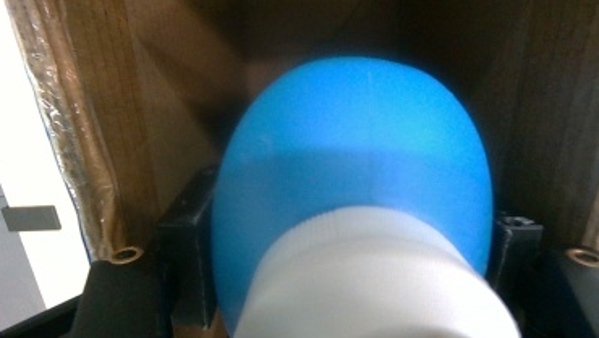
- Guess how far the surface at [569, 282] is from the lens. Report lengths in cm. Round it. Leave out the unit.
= 6
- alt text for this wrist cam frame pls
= A blue object with a white cap-like top held between black gripper jaws, with brown wooden surfaces behind it.
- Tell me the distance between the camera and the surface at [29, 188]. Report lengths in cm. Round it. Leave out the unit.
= 26
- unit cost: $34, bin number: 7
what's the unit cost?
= The unit cost is $34.
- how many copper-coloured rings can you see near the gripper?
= There are two, one on each side.
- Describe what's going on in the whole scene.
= A rounded blue object with a white top fills the middle of the view, between two dark gripper jaws. Behind it are brown wood-look surfaces in shadow, and a bright white area shows at the left edge.
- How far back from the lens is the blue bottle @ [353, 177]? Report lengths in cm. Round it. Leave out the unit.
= 7
